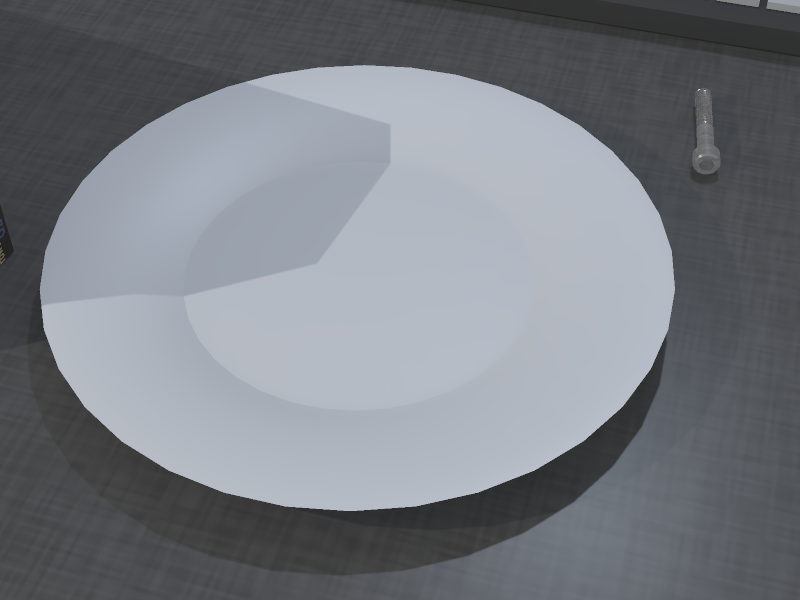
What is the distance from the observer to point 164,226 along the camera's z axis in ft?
1.376

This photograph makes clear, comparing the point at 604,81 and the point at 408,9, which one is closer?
the point at 604,81

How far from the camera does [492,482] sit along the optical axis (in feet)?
1.121

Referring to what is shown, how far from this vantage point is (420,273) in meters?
0.411

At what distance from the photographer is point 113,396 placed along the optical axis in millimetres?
363

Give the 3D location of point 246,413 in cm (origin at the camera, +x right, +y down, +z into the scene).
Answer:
(-4.3, 3.2, 36.5)

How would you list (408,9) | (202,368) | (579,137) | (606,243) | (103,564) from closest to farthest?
(103,564), (202,368), (606,243), (579,137), (408,9)

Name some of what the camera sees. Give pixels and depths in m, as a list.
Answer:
- bolt (705, 135): 0.453 m

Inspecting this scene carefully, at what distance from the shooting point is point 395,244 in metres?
0.420

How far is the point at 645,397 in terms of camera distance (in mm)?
381

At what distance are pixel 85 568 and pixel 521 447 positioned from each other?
0.120 metres

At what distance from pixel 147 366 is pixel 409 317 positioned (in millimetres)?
80

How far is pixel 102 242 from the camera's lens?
409 mm

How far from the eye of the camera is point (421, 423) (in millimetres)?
363

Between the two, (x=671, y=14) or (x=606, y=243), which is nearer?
(x=606, y=243)

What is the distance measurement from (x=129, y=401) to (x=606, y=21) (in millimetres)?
255

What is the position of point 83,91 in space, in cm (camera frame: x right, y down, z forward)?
(-11.8, -7.8, 48.3)

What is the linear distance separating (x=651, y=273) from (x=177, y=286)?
14.7 cm
